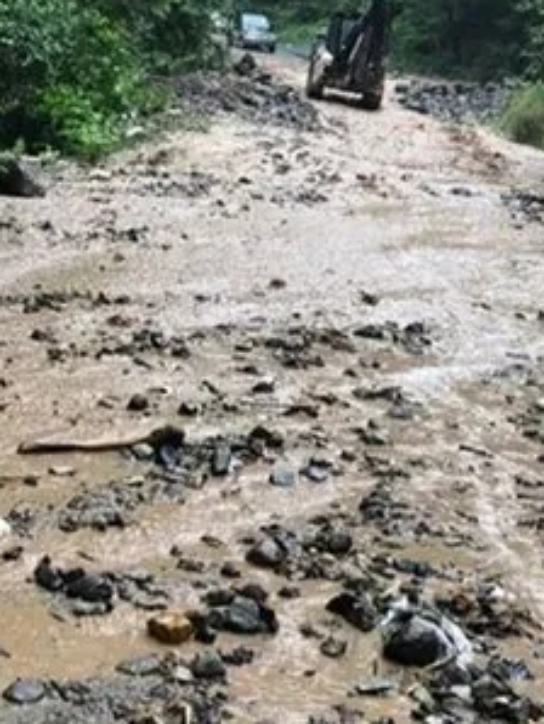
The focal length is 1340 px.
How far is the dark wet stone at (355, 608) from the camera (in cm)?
439.1
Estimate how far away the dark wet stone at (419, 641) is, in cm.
414.8
